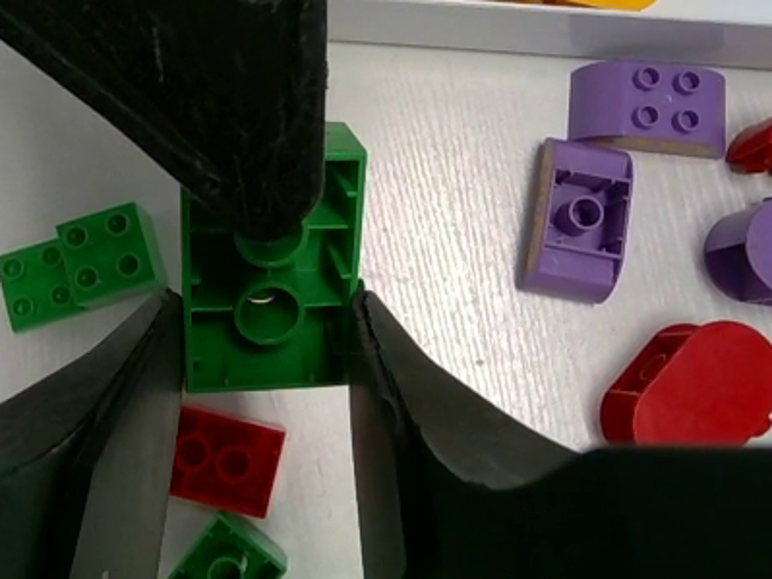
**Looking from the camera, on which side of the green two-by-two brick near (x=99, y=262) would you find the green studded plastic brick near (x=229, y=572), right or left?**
right

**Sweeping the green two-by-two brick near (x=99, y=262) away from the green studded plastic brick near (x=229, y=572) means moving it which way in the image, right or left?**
left

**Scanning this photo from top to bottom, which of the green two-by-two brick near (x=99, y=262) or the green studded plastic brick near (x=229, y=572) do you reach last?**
the green studded plastic brick

